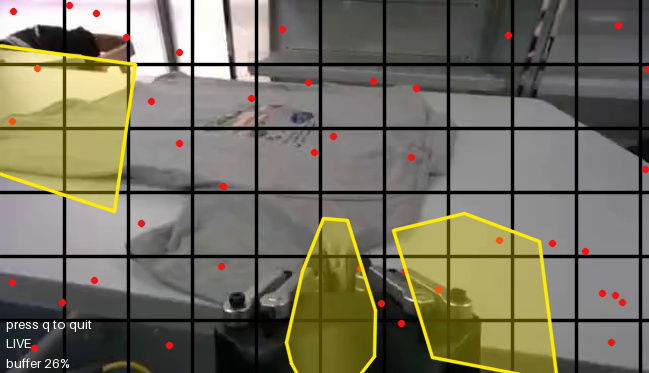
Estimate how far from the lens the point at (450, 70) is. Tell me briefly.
1.12 m from the camera.

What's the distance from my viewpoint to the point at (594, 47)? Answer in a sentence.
The camera is 1.32 m from the point at (594, 47).

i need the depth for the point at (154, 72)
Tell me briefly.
Approximately 2.00 m.

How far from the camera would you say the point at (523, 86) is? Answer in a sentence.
The depth is 1.02 m.

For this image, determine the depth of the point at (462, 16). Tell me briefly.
Looks like 1.38 m.

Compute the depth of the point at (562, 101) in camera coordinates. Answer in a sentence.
I'd estimate 1.47 m.

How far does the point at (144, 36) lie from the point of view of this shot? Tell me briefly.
About 1.91 m.

